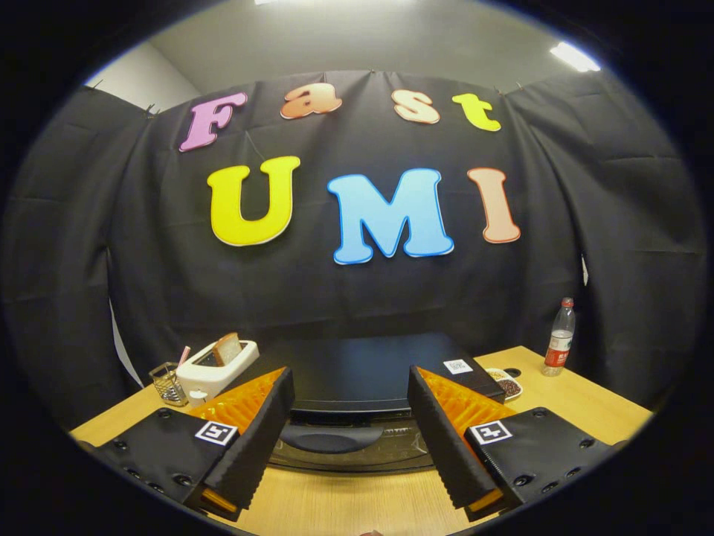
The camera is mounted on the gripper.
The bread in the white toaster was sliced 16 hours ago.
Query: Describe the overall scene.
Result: A light wooden table stands in front of a black cloth backdrop decorated with large colorful letters. A black boxy appliance sits in the middle of the table, with a white toaster on the left and a plastic bottle on the right. Two gripper fingers reach in from the bottom of the view.
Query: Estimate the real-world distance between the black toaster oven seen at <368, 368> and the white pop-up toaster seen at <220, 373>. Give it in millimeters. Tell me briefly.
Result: Approximately 234mm.
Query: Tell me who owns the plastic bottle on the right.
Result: Can't tell from the photo.
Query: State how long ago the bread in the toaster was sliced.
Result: The bread was sliced 16 hours ago.
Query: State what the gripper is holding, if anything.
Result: The gripper is open and isn't holding anything.
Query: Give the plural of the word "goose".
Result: Geese.
